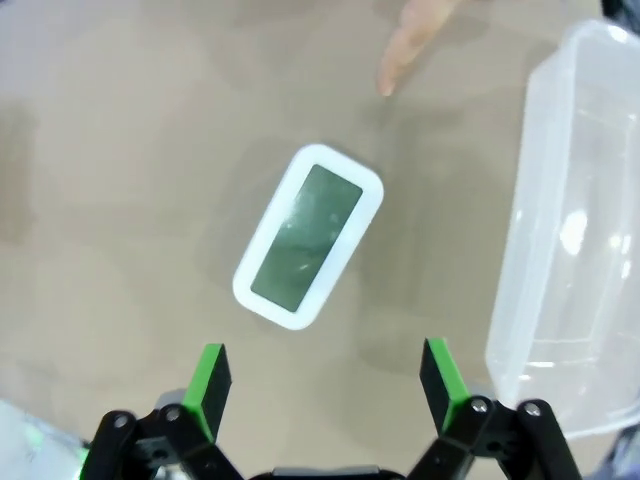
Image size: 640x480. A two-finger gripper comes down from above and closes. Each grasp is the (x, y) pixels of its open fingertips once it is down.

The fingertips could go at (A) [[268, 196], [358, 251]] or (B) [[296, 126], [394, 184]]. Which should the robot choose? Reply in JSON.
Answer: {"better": "A", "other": "slips"}

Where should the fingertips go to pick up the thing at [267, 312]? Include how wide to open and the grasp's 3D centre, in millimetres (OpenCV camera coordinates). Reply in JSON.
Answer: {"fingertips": [[258, 208], [356, 260]], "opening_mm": 90, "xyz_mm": [-10, -11, 293]}

